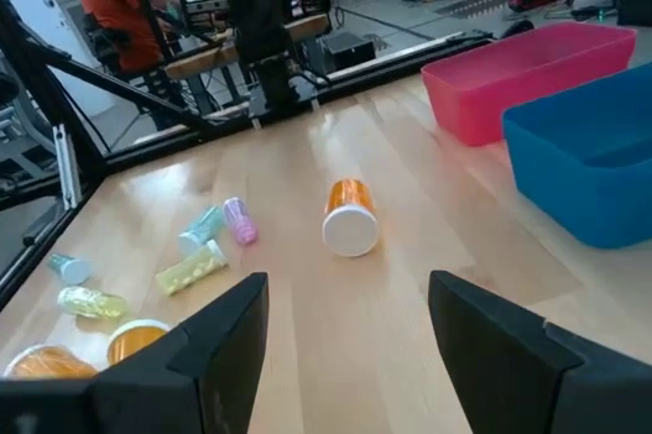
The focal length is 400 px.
Prompt: Could you work out how far sideways the hand must move to line up with the blue bin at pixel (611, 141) in centimetres? No need to be exact. Reply in plain English.
Response: I'd say 25 cm right.

Prompt: Looking at the gripper, is the pink-tinted bottle at pixel (240, 225) off to its left or its right? Reply in plain English.
Response: Should be left.

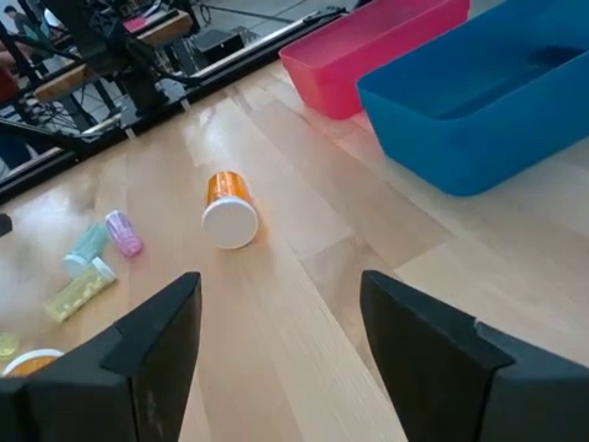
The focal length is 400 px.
Prompt: Could you work out how far sideways the hand must move to line up with the white cap at pixel (231, 225) in centimetres? No need to be exact. Reply in plain English.
Response: I'd say 3 cm left.

Prompt: Looking at the gripper, is the pink-tinted bottle off to its left or its right? Reply in plain English.
Response: Should be left.

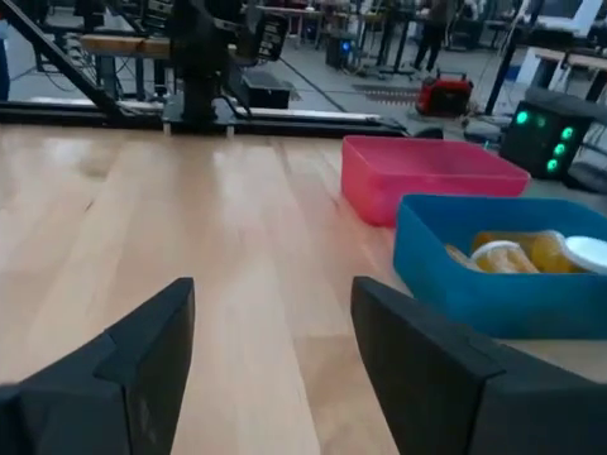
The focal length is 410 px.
Prompt: Could you work out how far sideways the hand must move to line up with the blue bin at pixel (535, 305) in centimetres? No need to be exact. Reply in plain English.
Response: I'd say 20 cm right.

